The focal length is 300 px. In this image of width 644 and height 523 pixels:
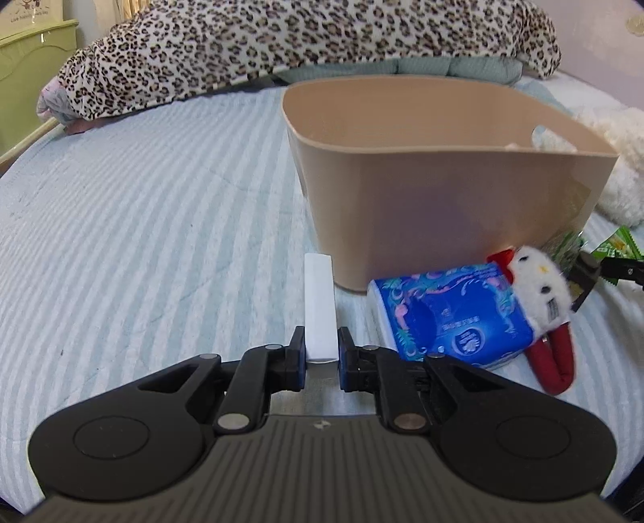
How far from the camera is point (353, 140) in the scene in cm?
31.6

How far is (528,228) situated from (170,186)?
1.235 feet

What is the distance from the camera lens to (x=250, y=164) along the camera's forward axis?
0.355 m

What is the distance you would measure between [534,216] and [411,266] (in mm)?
99

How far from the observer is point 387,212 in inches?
6.22

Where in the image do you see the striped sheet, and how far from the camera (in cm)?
(141, 225), 28.1 cm

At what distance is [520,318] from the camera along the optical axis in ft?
0.500

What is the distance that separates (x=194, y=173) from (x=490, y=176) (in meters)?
0.333

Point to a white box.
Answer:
(320, 305)

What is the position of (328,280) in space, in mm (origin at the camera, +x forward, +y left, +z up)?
(146, -2, -9)

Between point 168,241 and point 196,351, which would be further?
point 168,241

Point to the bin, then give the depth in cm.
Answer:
[442,177], 14.1 cm

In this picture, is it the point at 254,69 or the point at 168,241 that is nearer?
the point at 168,241

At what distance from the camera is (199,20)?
0.496 m

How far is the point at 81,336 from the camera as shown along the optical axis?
18.7 cm

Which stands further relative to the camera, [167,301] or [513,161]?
[167,301]

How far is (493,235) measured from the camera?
0.180 metres

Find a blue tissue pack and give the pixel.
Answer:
[450, 318]

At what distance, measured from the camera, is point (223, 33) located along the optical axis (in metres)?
0.504

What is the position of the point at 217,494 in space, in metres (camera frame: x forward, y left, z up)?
(0.038, 0.018, -0.040)

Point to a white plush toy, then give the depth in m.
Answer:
(539,285), 0.159 m

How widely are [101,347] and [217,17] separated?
0.701m
